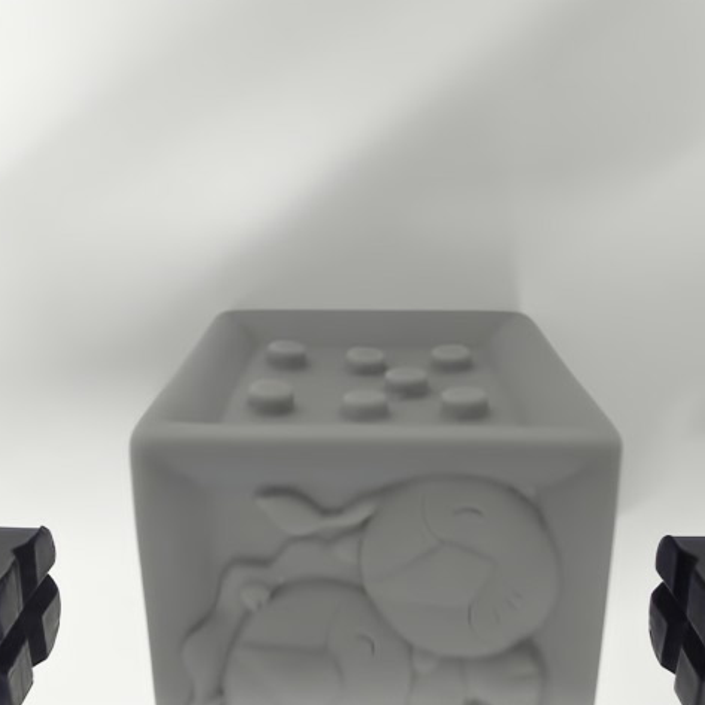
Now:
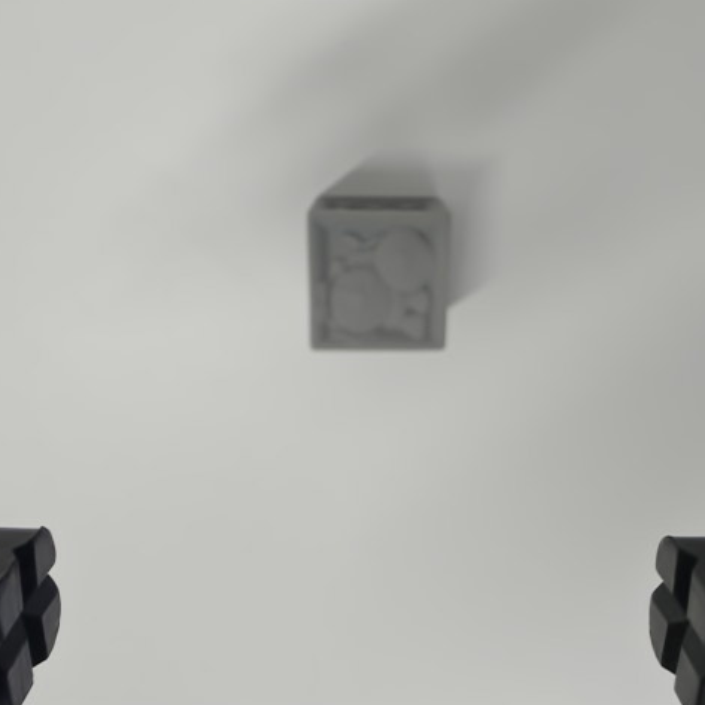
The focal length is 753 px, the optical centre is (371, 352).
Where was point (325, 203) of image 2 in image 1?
[238, 339]
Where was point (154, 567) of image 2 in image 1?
out of view
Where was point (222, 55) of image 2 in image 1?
out of view
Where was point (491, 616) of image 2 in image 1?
out of view
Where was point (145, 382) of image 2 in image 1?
out of view
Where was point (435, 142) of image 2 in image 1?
[524, 179]
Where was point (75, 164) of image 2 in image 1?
out of view
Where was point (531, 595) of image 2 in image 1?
out of view
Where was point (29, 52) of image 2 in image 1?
out of view
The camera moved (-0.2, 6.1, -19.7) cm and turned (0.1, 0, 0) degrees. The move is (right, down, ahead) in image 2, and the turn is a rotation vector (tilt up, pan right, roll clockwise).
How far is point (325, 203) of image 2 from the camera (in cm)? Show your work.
In image 1: (238, 339)
Lens distortion: small
Without the rotation = (238, 339) rotated by (-0.1, 0, 0) degrees = (238, 340)
Parallax in y = 340 − 203 = 137 px
Pixels from centre = 340 − 352 = -12 px
Depth = (focal length × move down − pixels from centre × move ahead) ÷ parallax = (753 × 6.1 − (-12) × (-19.7)) ÷ 137 = (4593.3 − 236.4) ÷ 137 = 4356.9 ÷ 137 = 31.8 cm
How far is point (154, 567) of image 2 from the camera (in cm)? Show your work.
In image 1: out of view, so can't triangulate
Depth by eye ≈ 38.7 cm
